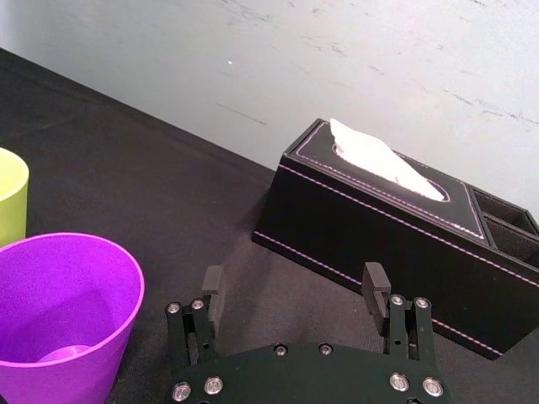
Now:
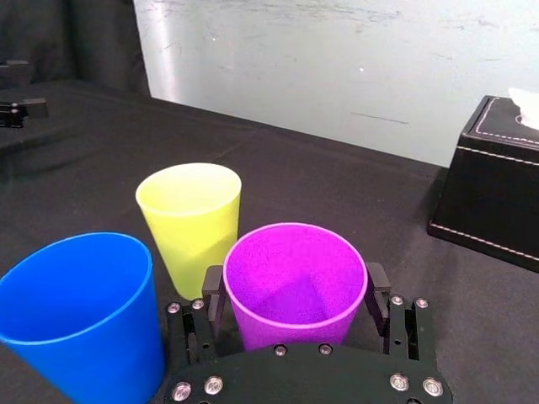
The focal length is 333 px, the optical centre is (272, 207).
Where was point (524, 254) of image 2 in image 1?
[322, 264]
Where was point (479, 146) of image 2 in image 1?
[296, 168]
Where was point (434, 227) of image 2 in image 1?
[257, 235]
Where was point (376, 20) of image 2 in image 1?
[248, 17]
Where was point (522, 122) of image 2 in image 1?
[336, 150]
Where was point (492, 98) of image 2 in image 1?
[322, 122]
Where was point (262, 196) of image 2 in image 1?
[86, 184]
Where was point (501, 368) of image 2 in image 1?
hidden
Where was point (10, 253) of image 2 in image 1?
out of view
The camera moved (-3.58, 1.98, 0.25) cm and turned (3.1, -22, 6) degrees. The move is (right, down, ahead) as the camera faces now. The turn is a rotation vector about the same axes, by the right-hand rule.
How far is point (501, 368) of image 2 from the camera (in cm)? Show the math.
In image 1: hidden, so can't triangulate
Depth by eye ≈ 19.4 cm
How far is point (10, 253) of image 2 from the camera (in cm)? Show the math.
In image 1: out of view, so can't triangulate
Depth by eye ≈ 27.6 cm
